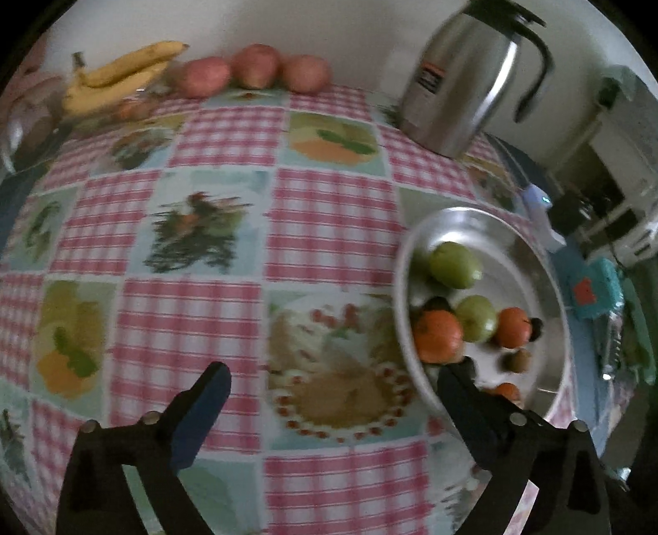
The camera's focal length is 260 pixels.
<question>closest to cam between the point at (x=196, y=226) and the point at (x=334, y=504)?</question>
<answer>The point at (x=334, y=504)</answer>
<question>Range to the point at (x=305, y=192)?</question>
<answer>9.1 inches</answer>
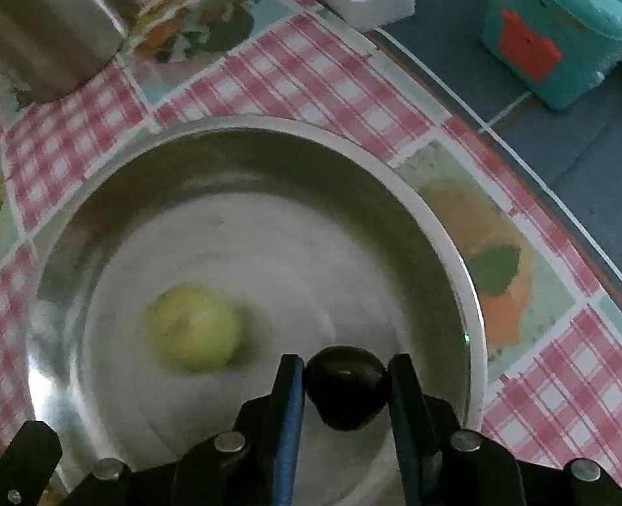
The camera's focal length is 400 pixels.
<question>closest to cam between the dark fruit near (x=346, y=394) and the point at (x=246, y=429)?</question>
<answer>The point at (x=246, y=429)</answer>
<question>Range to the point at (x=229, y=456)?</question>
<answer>2.8 inches</answer>
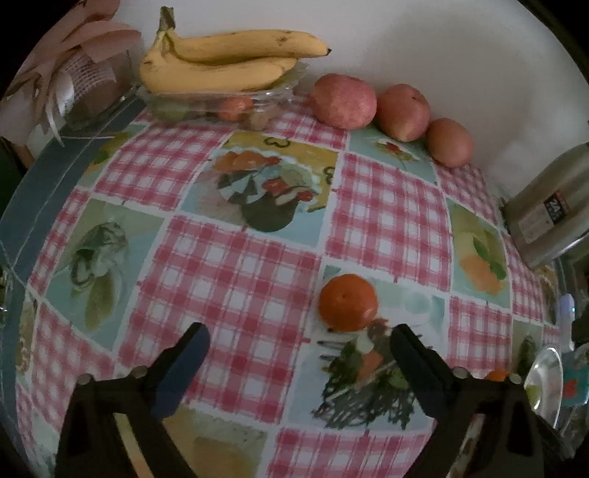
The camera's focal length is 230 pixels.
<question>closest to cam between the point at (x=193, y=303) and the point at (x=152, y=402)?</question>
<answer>The point at (x=152, y=402)</answer>
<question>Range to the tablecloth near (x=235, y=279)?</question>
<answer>5.9 inches</answer>
